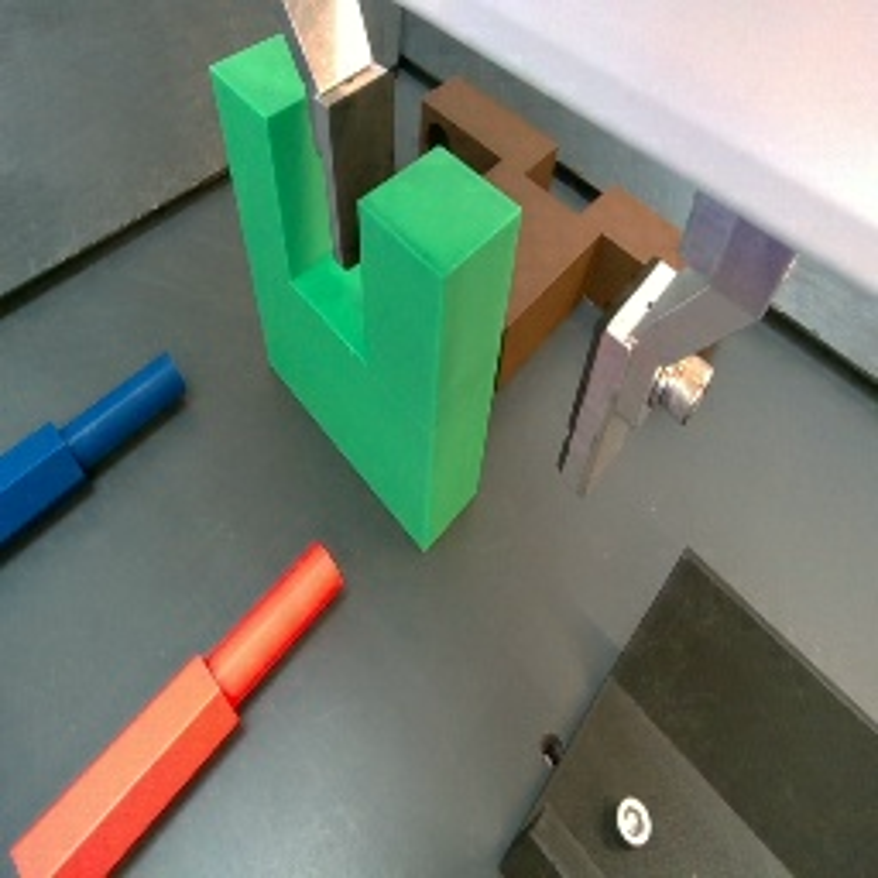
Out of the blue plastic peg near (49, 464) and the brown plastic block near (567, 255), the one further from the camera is the brown plastic block.
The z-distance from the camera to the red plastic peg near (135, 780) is 14.5 centimeters.
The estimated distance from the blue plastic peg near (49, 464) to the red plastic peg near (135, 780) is 9.7 centimeters.
